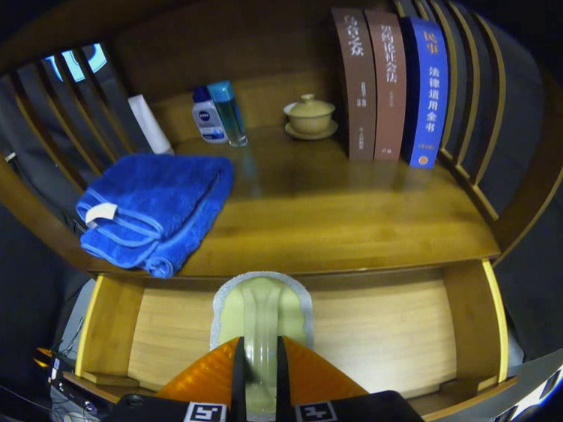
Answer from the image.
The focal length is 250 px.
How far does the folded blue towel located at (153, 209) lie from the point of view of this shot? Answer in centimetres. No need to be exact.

Approximately 24 cm.

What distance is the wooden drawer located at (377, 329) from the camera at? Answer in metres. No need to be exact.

Approximately 0.26 m.

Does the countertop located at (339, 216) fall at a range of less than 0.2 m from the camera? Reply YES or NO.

NO.

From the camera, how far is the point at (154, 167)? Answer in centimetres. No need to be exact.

Approximately 29 cm.

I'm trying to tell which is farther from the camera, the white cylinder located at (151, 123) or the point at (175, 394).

The white cylinder located at (151, 123).

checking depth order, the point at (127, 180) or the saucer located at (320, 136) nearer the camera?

The point at (127, 180).

